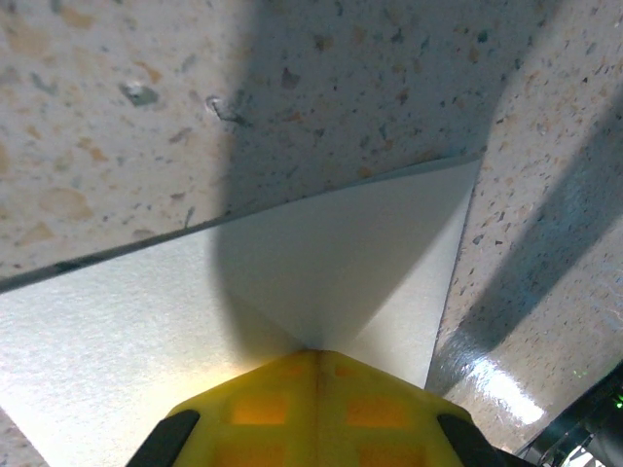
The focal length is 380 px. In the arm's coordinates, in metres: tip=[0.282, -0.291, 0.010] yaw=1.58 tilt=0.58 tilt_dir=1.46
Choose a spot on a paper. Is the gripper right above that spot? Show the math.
Paper: at (118, 340)
Spot straight below the gripper: (313, 368)
Gap right in the image ~ -0.038 m
Gap up in the image ~ 0.030 m
Image right, in the arm's axes = (cos(yaw), sin(yaw)) = (cos(1.58), sin(1.58)) = (-0.009, 1.000)
Image up, in the arm's axes = (-sin(yaw), cos(yaw)) = (-1.000, -0.009)
Move = gap right * image right + gap up * image up = -0.038 * (-0.009, 1.000) + 0.030 * (-1.000, -0.009) = (-0.030, -0.038) m
Goal = tip + move = (0.282, -0.291) + (-0.030, -0.038) = (0.252, -0.329) m
Distance to move = sqrt((-0.030)**2 + (-0.038)**2) = 0.048 m
Lined up (within 0.02 m)? 0.048 >= 0.02, so no
